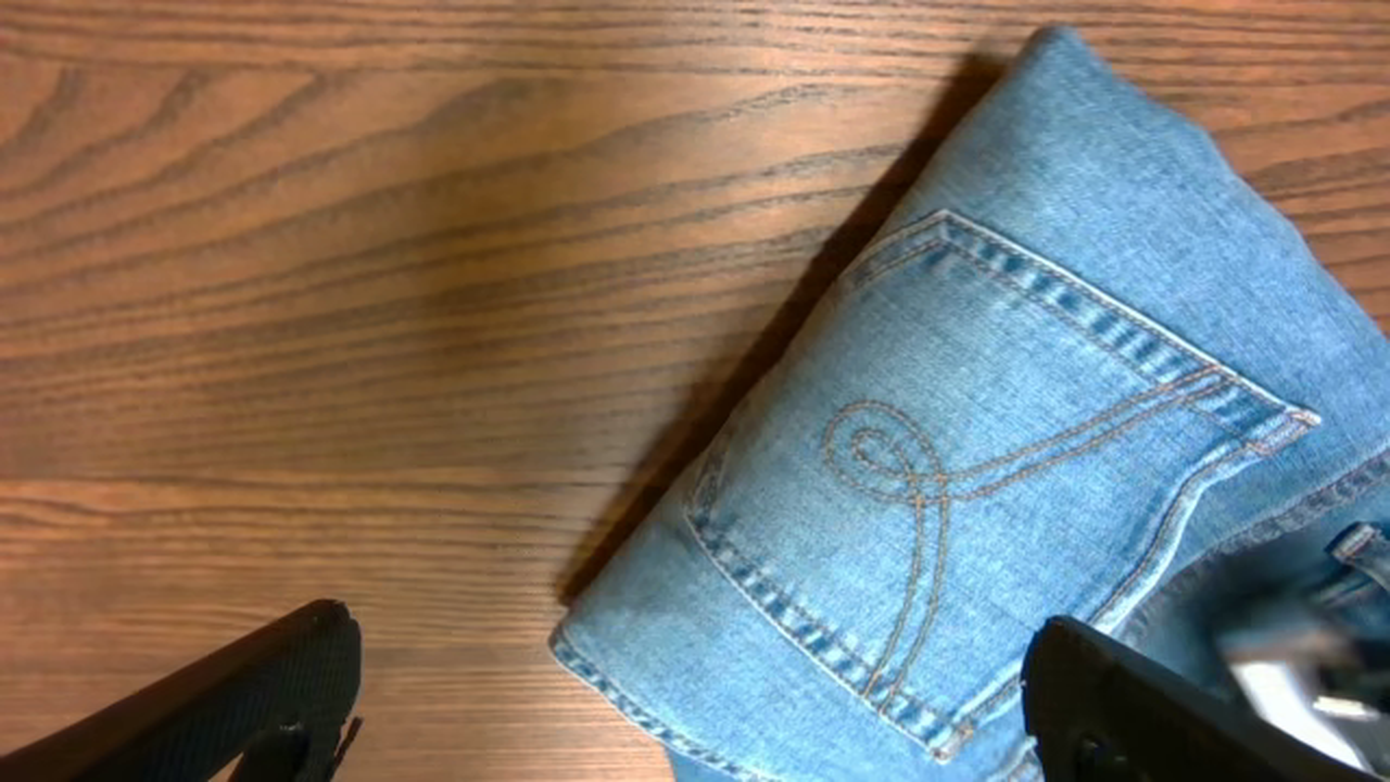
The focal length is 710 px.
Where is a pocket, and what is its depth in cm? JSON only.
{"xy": [967, 457], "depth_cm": 18.0}
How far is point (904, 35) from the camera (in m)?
0.192
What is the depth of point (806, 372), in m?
0.192
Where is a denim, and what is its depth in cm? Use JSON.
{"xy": [1065, 411], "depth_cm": 17.7}
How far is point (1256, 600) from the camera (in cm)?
19.8
